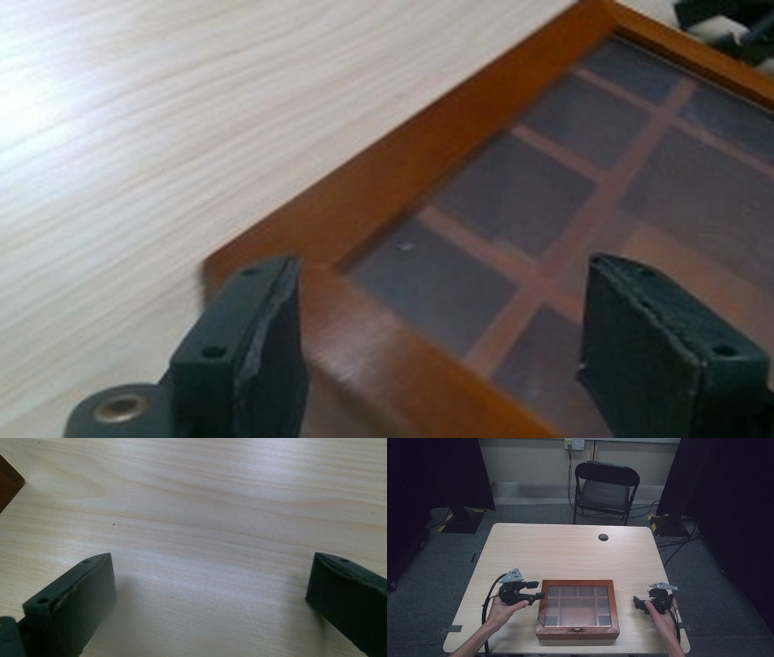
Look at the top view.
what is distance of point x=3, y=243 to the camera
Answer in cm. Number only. 20.4
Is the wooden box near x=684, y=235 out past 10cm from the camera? Yes
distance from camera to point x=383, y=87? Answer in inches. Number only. 12.6
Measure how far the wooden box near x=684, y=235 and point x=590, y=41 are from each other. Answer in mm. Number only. 114
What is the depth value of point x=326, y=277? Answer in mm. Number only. 145
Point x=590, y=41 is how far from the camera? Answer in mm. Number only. 275
